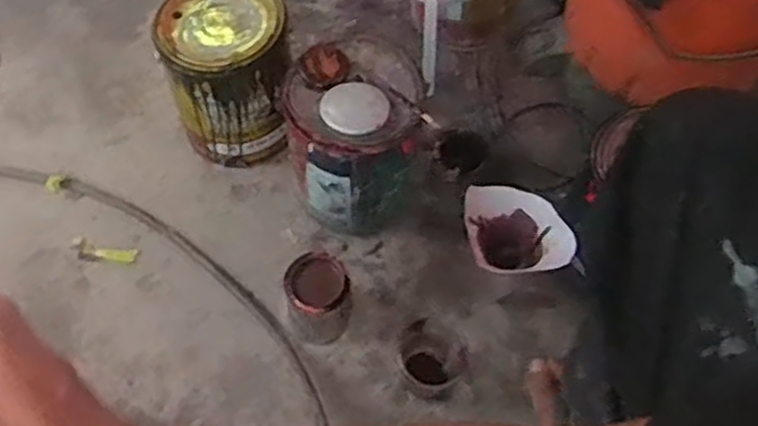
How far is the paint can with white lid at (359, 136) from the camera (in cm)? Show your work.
Edges: (351, 38), (351, 235)
Actual size ≈ 24.3 cm
Apparent size = 235 − 38 = 197 px
Focal length ≈ 790 px
Distance from the camera = focal length × actual size ÷ apparent size = 790 × 24.3 ÷ 197 = 97.4 cm
